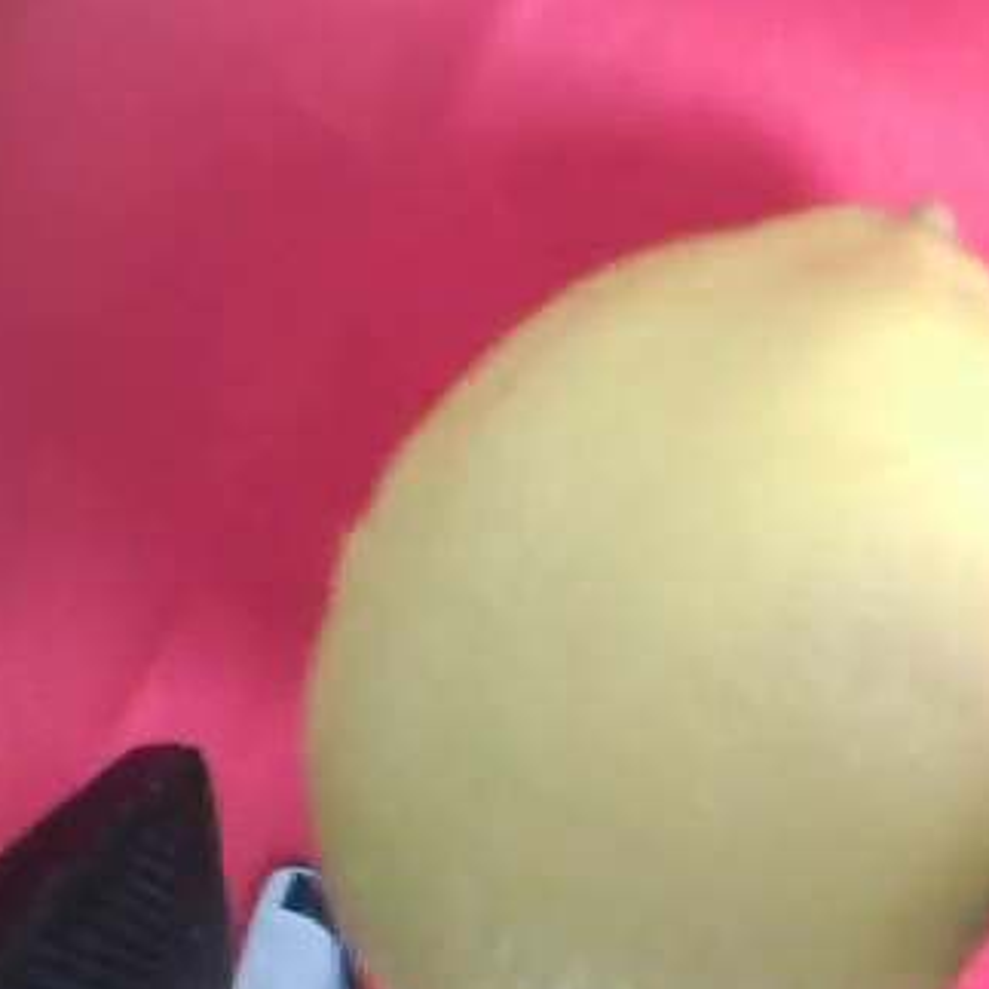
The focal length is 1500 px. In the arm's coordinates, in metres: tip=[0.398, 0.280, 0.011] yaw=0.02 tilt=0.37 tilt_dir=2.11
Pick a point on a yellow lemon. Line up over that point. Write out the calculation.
Yellow lemon: pixel (708, 672)
Spot straight below the gripper: (630, 848)
Offset right in the picture ≈ 0.008 m
Offset up in the picture ≈ 0.019 m
Picture right, in the arm's axes = (cos(yaw), sin(yaw)) = (cos(0.02), sin(0.02)) = (1.000, 0.020)
Picture up, in the arm's axes = (-sin(yaw), cos(yaw)) = (-0.020, 1.000)
Move = offset right · picture right + offset up · picture up = 0.008 · (1.000, 0.020) + 0.019 · (-0.020, 1.000) = (0.008, 0.019) m
Target = tip + move = (0.398, 0.280) + (0.008, 0.019) = (0.406, 0.299) m
Distance to move = √(0.008² + 0.019²) = 0.021 m
Lined up before the move (within 0.02 m)? 0.021 ≥ 0.02, so no
